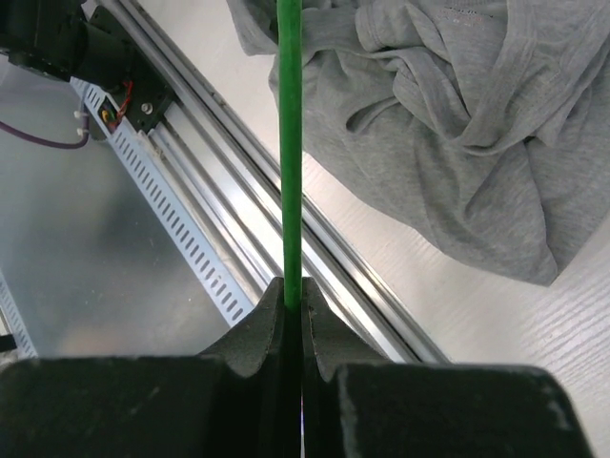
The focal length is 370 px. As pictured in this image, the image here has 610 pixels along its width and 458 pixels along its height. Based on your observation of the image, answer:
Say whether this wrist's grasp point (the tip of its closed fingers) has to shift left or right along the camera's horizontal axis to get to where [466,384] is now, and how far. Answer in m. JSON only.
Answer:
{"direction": "right", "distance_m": 0.018}

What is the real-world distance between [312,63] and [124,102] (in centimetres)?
27.3

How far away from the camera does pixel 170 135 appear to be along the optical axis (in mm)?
437

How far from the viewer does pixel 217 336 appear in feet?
1.31

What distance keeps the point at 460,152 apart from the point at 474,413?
0.22 meters

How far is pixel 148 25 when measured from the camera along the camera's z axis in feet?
1.51

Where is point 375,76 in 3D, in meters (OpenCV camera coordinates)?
(0.049, -0.108, 0.259)

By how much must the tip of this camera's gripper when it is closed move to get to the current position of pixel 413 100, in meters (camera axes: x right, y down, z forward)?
(0.070, -0.101, 0.079)

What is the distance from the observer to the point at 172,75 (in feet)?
1.42

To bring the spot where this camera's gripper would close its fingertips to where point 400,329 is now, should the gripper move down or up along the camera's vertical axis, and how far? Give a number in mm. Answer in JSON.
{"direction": "down", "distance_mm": 60}

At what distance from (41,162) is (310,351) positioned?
659mm

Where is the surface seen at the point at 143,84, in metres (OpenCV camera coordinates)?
(-0.193, -0.177, 0.443)

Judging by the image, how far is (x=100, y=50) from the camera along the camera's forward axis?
1.356 feet

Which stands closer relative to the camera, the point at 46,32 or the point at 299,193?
the point at 299,193

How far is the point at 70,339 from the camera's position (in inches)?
21.11

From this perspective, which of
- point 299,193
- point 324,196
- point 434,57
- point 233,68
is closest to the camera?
point 299,193

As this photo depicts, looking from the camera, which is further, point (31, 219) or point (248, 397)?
point (31, 219)

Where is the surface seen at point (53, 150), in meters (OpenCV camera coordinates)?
(-0.379, -0.123, 0.557)

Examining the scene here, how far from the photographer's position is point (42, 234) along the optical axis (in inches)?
22.55

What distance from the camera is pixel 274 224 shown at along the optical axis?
36.8cm

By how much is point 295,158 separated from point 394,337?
24.6cm

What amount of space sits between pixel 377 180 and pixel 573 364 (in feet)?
0.60

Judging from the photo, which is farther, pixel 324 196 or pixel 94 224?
pixel 94 224

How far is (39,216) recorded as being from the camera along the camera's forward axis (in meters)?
0.58

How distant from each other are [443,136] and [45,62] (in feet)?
1.27

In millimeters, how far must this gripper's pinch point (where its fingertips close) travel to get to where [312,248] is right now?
197

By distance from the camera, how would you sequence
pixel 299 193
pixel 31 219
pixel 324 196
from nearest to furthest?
pixel 299 193
pixel 324 196
pixel 31 219
